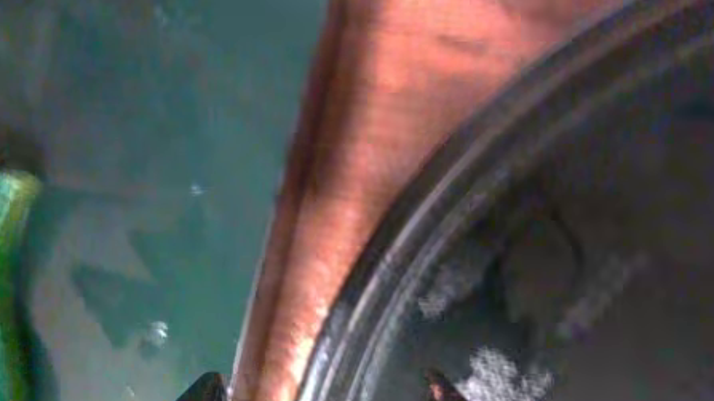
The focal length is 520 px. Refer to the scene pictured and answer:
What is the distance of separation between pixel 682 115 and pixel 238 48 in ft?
0.440

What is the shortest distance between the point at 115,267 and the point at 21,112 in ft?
0.234

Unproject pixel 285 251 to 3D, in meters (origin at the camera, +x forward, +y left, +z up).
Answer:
(0.169, 0.024, -0.017)

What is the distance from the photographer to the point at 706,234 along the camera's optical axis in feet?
0.478

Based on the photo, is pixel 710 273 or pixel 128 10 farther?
pixel 128 10

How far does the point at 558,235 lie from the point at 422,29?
75 mm

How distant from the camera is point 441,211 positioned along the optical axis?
0.148m

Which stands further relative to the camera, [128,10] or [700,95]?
[128,10]

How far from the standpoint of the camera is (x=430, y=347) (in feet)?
0.506

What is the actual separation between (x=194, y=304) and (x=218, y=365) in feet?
0.072

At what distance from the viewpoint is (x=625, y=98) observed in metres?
0.151

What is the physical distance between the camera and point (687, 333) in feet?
0.474

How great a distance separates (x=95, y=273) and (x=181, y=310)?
36 mm

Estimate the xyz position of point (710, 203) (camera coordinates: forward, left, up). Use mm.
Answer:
(146, -94, -1)

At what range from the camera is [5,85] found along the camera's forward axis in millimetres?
188

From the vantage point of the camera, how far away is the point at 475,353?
0.500 ft

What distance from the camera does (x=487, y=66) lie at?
164mm

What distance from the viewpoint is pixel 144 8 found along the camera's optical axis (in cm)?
18.3

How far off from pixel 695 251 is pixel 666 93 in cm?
4.3

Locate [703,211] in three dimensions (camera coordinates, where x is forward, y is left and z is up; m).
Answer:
(0.146, -0.092, -0.003)
